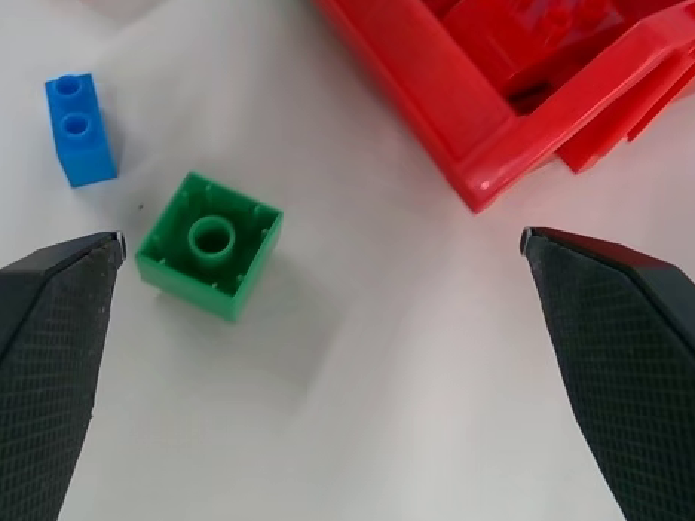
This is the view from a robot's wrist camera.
- the square green block at 207,250 z distance from camera: 17.4 cm
- spatial distance the small blue block at 80,138 to the square green block at 207,250: 5.1 cm
- object length the small blue block at 80,138: 3.6 cm
